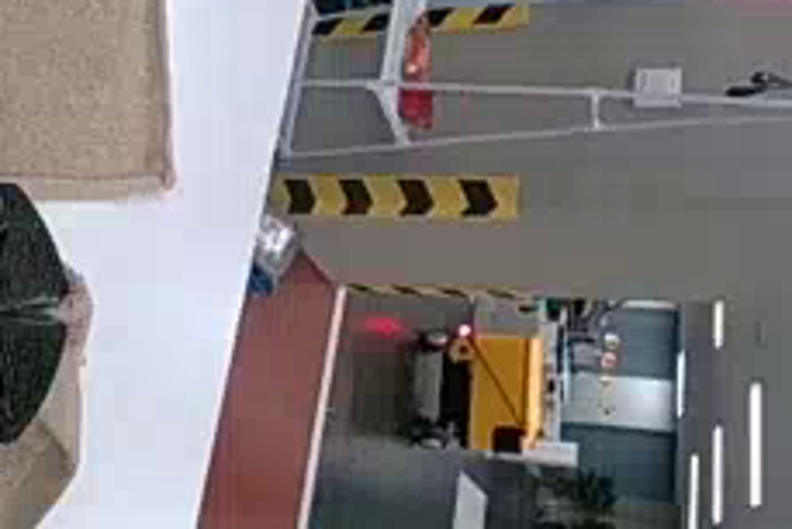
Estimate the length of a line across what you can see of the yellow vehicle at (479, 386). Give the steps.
Physical span ≈ 69.9 cm
Edge pixels: (475, 446), (483, 332)
Span in pixels = √((483 - 475)² + (446 - 332)²) = 114 px
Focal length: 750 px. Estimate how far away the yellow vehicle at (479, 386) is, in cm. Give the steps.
Depth = focal length × physical span / span in pixels = 750 × 69.9 / 114 = 459.9 cm
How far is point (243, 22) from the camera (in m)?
0.500
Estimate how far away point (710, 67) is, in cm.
209.7
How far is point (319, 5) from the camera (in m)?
2.663
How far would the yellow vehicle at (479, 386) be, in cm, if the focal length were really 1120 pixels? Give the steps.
Depth = focal length × physical span / span in pixels = 1120 × 69.9 / 114 = 686.7 cm
